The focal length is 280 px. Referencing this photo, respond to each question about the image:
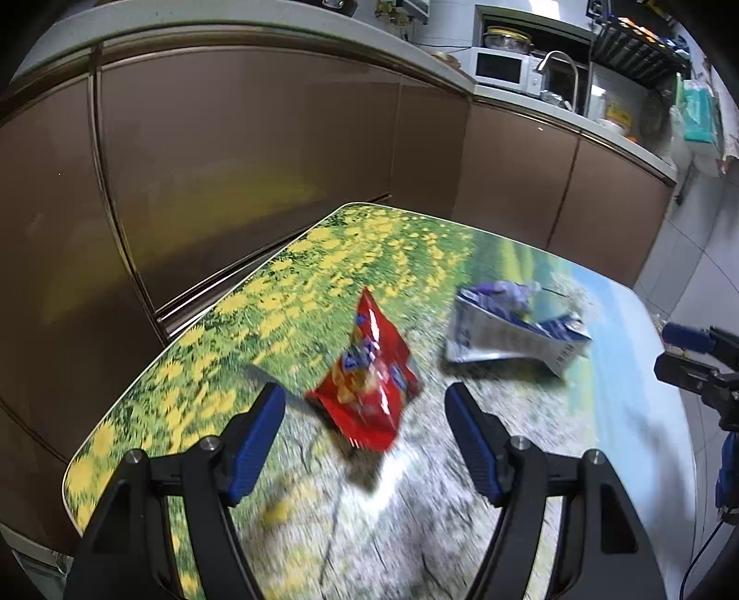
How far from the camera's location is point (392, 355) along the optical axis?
156 millimetres

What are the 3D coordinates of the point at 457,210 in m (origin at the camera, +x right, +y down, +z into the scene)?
(0.403, -0.442, 1.148)

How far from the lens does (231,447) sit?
0.071 m

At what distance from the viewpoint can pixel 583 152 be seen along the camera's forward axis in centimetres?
68.9

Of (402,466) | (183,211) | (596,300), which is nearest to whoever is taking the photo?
(402,466)

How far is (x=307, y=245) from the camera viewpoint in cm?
36.4

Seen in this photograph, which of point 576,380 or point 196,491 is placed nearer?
point 196,491

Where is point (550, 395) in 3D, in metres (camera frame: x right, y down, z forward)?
(0.161, 0.073, 0.200)

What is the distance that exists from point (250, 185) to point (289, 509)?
362 mm

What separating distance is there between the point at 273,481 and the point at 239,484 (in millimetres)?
104

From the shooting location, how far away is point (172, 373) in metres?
0.198

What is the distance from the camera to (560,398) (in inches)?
7.78

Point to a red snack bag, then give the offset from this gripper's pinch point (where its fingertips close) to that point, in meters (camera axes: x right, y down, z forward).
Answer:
(370, 383), offset (0.002, 0.002, 0.010)

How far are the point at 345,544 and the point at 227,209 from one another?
36.8 cm

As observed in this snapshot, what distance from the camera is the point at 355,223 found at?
0.422 metres

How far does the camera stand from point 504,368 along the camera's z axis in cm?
22.4

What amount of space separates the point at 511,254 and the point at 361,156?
334 millimetres

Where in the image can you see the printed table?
[614, 462]

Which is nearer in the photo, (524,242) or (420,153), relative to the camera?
(420,153)
